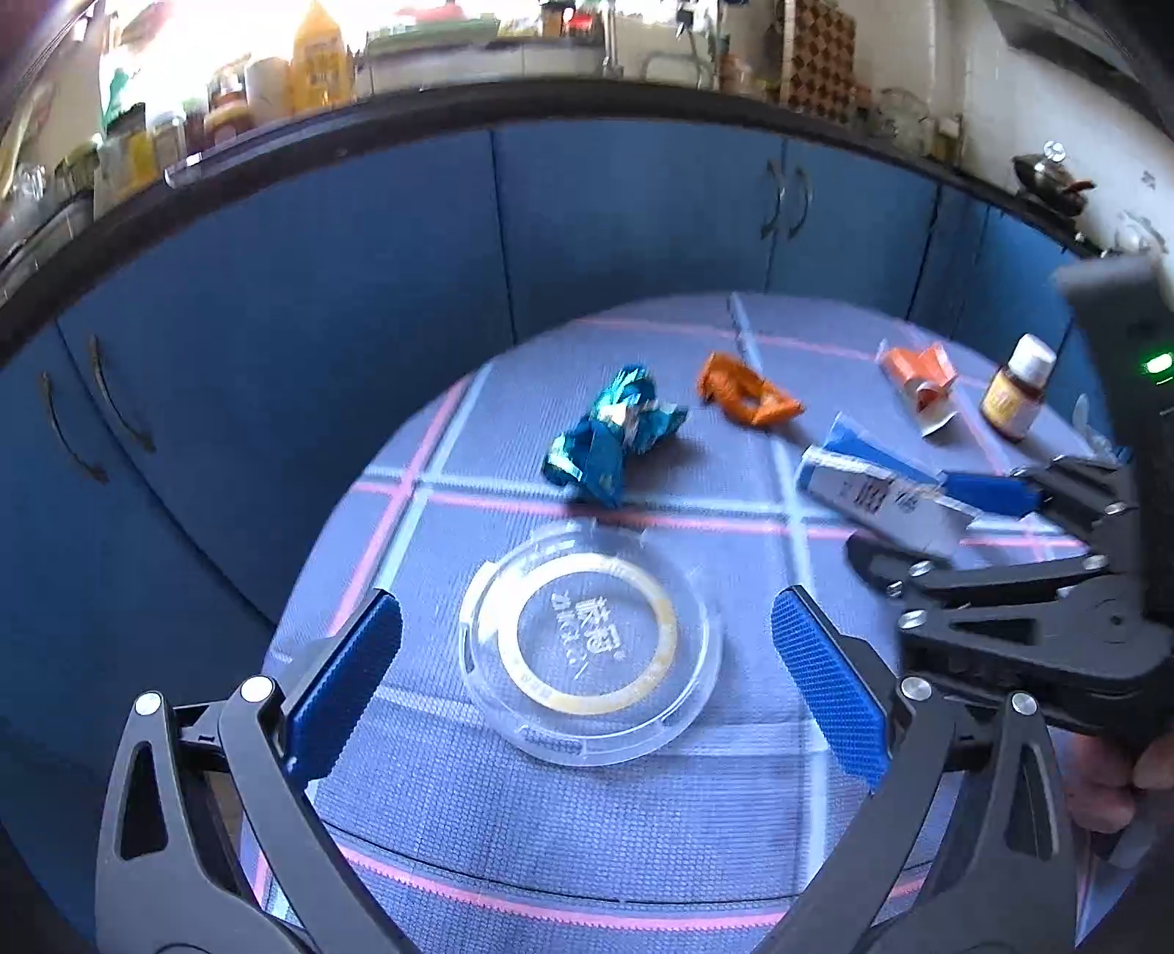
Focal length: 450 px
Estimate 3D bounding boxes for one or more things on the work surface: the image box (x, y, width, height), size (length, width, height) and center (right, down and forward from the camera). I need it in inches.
teal foil wrapper: [542, 365, 146, 144], [2.6, 1.3, 1.2], [0.5, -0.5, 7.4] in

